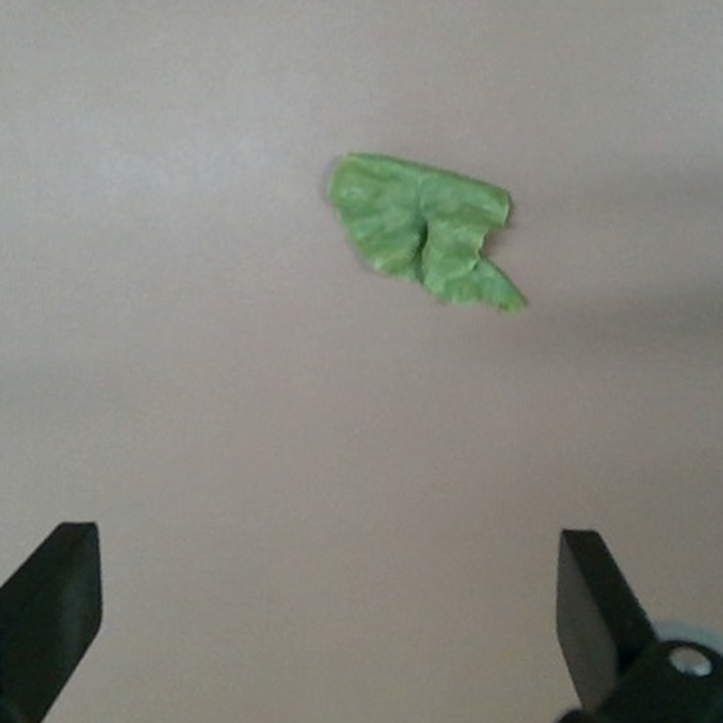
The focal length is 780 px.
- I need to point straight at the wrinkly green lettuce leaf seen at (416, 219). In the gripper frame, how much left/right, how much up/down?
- Right by 3.4 cm, then up by 6.7 cm.
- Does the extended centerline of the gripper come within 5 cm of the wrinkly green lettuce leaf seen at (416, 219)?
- No.
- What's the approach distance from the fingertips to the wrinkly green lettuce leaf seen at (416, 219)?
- Approx. 35.4 cm.
